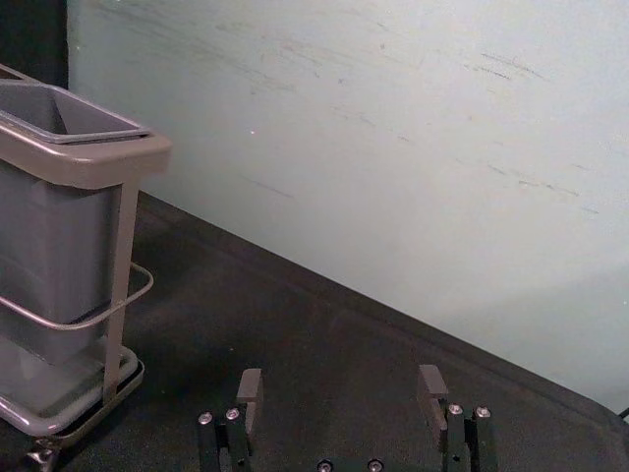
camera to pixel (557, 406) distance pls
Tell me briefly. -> In camera coordinates, pixel (557, 406) has a depth of 357 mm.
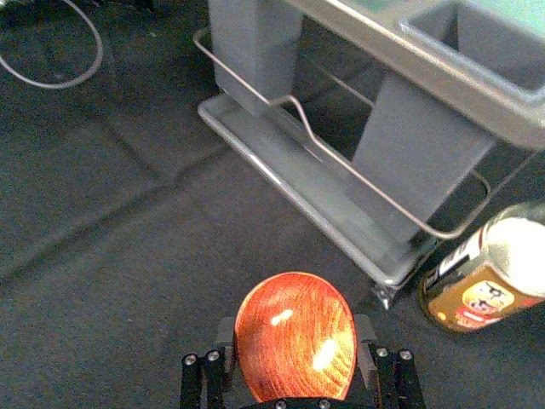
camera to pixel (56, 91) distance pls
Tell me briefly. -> In camera coordinates, pixel (56, 91) has a depth of 334 mm.
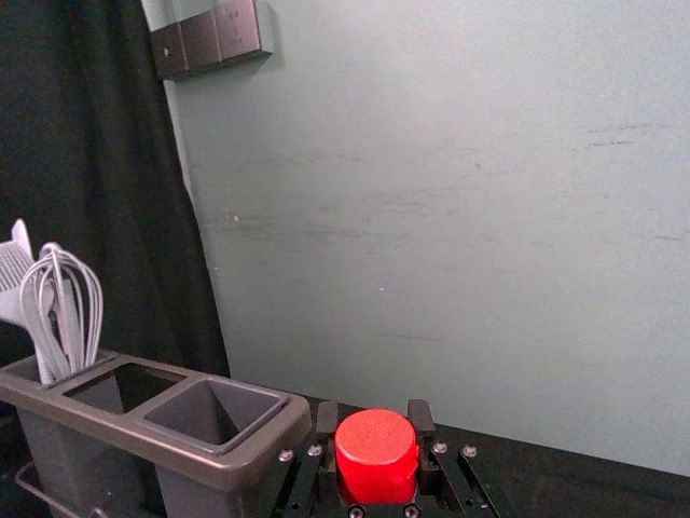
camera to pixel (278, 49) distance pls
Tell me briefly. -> In camera coordinates, pixel (278, 49) has a depth of 743 mm.
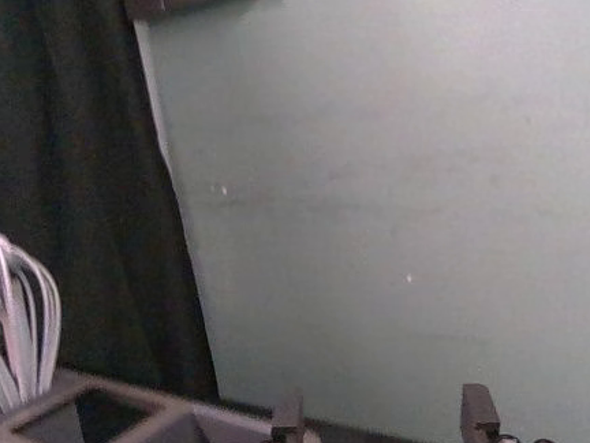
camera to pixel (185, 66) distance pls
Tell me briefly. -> In camera coordinates, pixel (185, 66) has a depth of 896 mm.
